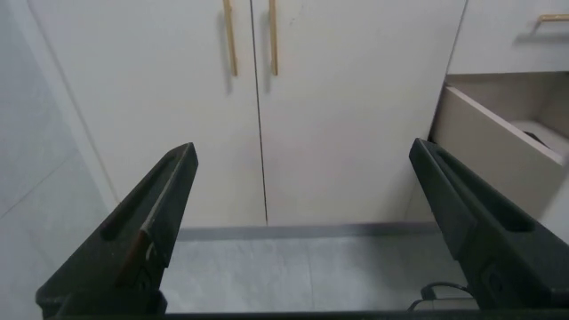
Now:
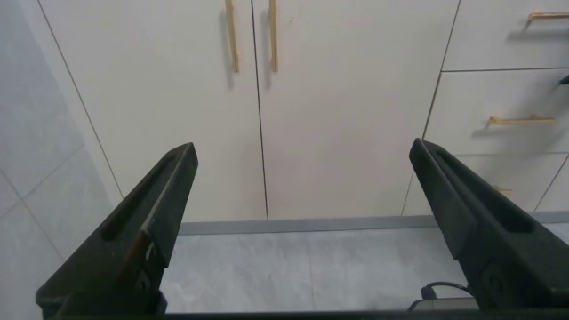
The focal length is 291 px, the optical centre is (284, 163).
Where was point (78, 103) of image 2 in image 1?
[71, 107]
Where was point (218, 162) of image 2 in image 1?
[216, 167]
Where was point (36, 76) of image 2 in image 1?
[26, 79]
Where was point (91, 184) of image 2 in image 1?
[85, 190]
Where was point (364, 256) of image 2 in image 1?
[366, 262]
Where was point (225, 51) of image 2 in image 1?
[223, 53]
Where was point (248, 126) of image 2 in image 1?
[247, 131]
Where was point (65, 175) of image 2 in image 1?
[57, 181]
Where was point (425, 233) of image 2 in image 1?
[427, 239]
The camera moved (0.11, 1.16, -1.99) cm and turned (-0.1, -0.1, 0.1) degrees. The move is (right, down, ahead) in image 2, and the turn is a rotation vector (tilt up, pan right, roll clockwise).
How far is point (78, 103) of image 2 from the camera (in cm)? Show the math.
Match in image 1: (71, 107)
Lens distortion: small
Corrected for the turn = (71, 107) rotated by (0.1, 0.1, -0.1) degrees = (72, 107)
Shift in x = 72 - 78 = -6 px, too small to triangulate
Depth ≈ 61.6 cm
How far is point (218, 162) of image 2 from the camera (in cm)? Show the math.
Match in image 1: (216, 167)
Lens distortion: small
Corrected for the turn = (216, 167) rotated by (0.1, 0.1, -0.1) degrees = (217, 167)
Shift in y = 167 - 162 = 5 px, too small to triangulate
Depth ≈ 72.5 cm
